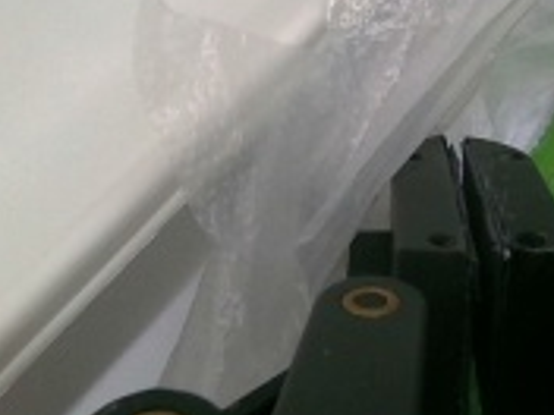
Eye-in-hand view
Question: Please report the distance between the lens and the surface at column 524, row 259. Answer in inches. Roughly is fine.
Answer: 3in

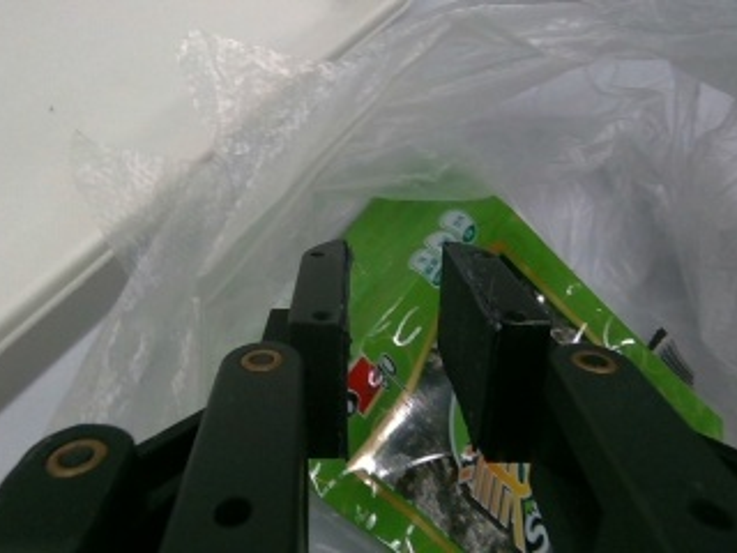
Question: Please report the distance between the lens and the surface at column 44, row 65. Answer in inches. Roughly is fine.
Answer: 5in

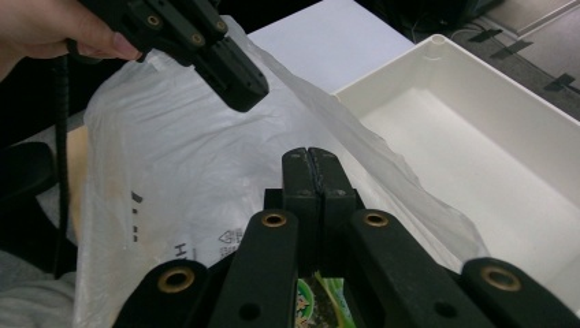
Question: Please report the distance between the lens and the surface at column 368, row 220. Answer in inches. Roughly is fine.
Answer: 3in

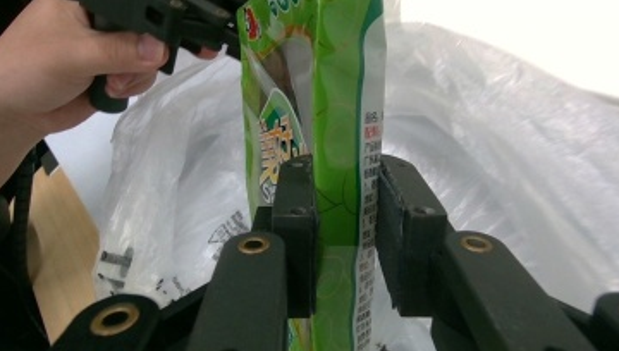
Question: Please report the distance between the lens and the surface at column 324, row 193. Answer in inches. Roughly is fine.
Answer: 3in

